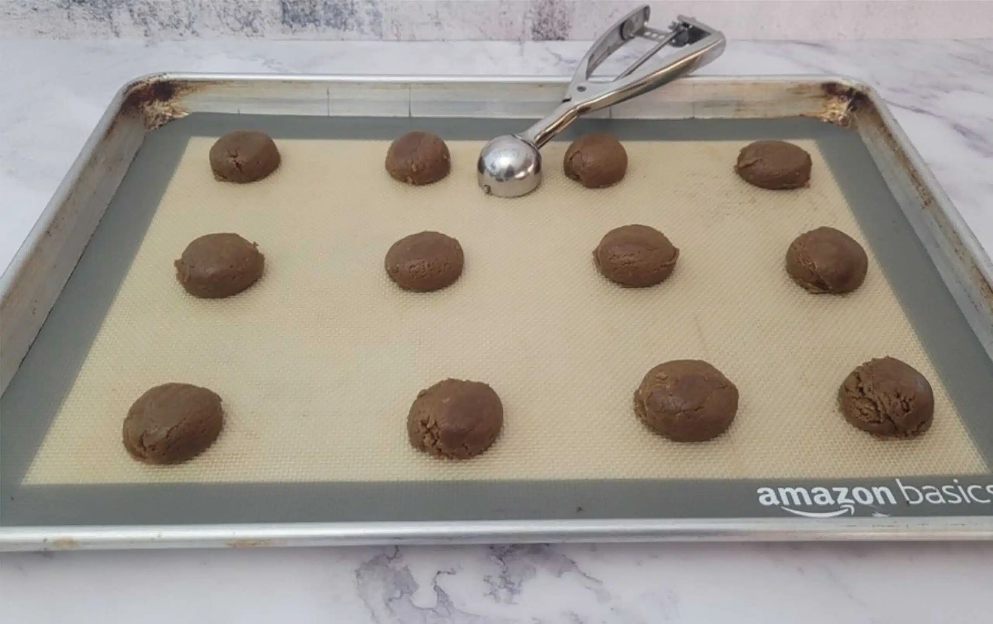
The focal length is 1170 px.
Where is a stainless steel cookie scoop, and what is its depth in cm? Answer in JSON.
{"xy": [589, 96], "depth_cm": 67.2}
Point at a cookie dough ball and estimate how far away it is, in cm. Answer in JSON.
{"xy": [686, 401], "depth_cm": 51.7}
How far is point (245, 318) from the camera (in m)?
0.58
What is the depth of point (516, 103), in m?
0.71
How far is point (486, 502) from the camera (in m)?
0.50
